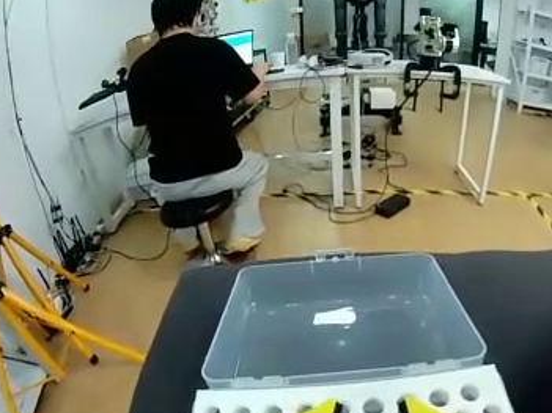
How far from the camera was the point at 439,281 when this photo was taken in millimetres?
179

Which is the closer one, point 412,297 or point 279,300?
point 412,297

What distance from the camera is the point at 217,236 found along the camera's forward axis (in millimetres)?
1554

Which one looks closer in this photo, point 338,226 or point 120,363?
point 120,363

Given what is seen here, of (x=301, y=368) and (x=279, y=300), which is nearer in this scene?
(x=301, y=368)

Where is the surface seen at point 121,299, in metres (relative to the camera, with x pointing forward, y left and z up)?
(1.491, 0.787, -0.400)

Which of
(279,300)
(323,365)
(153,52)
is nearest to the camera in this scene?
(323,365)

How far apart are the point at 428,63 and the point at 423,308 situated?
1.460 meters

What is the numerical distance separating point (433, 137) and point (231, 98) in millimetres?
1986

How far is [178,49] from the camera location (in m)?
1.090

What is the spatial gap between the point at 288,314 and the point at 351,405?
115mm

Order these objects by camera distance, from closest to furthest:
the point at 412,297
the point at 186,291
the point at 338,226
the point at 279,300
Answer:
the point at 412,297 → the point at 279,300 → the point at 186,291 → the point at 338,226

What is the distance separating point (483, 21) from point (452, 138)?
3.493m

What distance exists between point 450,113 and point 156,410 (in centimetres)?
370.7

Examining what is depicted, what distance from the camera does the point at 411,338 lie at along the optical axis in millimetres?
179

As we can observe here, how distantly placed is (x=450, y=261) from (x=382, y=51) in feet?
4.969

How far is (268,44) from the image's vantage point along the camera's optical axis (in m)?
5.114

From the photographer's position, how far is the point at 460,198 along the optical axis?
1709 mm

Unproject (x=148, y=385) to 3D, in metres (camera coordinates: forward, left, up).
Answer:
(0.205, 0.100, -0.119)

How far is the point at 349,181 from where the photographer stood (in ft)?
6.543

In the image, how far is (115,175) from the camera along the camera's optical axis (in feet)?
7.716

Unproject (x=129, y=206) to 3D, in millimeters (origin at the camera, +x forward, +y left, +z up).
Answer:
(2263, 1067, 49)

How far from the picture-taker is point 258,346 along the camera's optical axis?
200 mm
